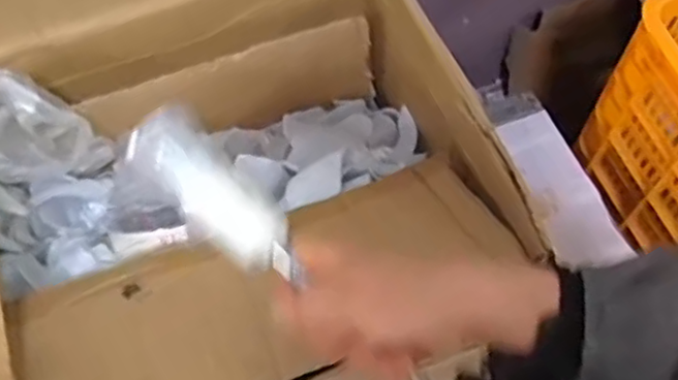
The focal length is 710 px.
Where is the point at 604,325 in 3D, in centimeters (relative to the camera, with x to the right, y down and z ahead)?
(13.0, 6.6, 34.8)

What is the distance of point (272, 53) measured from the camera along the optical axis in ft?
2.092

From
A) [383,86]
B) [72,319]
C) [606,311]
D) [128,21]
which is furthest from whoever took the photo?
[383,86]

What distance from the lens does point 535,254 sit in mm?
478

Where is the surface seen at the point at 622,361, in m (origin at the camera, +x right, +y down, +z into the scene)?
(0.140, 0.085, 0.352)

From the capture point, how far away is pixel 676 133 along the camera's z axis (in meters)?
0.829

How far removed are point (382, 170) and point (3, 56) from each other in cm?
32.8

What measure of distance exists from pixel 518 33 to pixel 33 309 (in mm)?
906

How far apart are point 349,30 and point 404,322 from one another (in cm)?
35.6

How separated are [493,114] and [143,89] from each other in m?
0.501

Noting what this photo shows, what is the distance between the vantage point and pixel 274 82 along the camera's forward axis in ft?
2.200

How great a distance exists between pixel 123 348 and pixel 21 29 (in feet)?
0.973

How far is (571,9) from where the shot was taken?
1185 millimetres

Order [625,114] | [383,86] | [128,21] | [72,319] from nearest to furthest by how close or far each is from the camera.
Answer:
[72,319] → [128,21] → [383,86] → [625,114]

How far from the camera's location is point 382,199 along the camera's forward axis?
1.866ft

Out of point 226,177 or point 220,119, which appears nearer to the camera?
point 226,177

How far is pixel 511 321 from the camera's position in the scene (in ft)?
1.203

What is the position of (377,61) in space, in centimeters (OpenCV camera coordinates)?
(4.0, -13.1, 72.5)

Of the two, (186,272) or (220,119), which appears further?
(220,119)

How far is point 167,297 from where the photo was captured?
1.683 feet

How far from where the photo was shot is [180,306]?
1.657ft

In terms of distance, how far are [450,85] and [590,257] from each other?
0.406m

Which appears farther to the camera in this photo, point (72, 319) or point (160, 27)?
point (160, 27)
